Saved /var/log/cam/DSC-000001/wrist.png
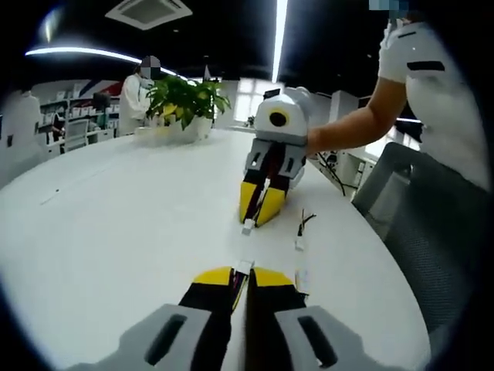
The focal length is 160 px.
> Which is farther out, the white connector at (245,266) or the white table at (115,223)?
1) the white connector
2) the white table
2) the white table
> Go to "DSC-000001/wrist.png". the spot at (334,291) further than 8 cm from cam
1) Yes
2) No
1) Yes
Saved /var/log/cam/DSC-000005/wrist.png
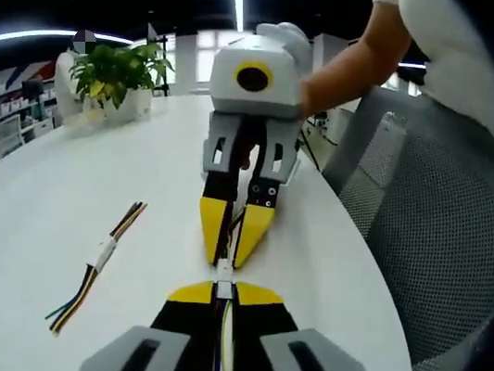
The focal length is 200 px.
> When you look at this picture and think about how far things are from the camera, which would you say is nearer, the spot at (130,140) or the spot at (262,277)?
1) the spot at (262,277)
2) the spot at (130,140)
1) the spot at (262,277)
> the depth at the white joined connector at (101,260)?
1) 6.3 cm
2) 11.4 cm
2) 11.4 cm
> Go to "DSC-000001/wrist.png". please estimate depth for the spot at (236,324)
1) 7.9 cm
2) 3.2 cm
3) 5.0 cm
1) 7.9 cm
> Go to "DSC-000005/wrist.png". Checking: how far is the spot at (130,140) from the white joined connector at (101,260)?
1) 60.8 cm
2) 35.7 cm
2) 35.7 cm
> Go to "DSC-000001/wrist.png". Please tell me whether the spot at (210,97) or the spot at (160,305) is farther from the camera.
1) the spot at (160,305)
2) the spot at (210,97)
2) the spot at (210,97)
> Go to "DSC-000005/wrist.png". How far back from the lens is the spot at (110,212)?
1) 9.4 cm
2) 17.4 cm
2) 17.4 cm
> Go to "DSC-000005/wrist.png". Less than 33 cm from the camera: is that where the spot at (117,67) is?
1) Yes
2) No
2) No
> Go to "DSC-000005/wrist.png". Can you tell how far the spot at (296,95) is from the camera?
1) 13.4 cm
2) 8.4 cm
1) 13.4 cm
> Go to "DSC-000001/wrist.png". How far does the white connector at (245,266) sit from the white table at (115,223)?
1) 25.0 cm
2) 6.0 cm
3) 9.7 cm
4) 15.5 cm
4) 15.5 cm
